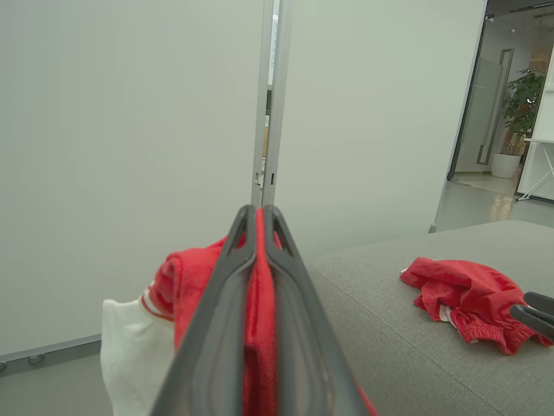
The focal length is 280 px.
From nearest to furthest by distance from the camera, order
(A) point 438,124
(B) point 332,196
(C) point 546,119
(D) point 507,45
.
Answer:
(B) point 332,196 → (A) point 438,124 → (C) point 546,119 → (D) point 507,45

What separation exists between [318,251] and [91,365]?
779 millimetres

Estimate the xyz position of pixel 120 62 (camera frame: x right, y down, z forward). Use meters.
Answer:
(-0.336, -0.316, 0.567)

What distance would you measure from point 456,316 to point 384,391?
0.551ft

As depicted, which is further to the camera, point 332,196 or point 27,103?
point 332,196

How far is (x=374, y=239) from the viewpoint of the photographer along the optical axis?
1219 mm

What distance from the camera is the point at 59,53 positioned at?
1.651ft

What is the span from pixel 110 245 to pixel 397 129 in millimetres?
1040

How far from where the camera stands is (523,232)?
94.7 cm

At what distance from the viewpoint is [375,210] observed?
1.166 meters

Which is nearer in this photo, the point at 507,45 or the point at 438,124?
the point at 438,124

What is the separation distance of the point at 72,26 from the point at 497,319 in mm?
897

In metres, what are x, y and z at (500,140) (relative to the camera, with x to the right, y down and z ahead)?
(3.357, -1.013, 4.418)

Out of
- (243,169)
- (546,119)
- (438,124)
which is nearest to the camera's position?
(243,169)

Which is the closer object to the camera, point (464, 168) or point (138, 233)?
point (138, 233)

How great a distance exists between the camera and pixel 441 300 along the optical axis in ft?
1.632

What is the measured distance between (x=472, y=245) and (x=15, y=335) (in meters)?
1.180

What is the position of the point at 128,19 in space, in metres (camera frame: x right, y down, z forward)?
(-0.312, -0.400, 0.551)

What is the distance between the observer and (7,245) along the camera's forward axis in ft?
1.792

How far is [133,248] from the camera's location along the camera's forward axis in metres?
0.699

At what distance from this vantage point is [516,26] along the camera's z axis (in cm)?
389.5

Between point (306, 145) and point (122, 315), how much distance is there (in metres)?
0.826

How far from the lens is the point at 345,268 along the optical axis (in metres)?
0.655
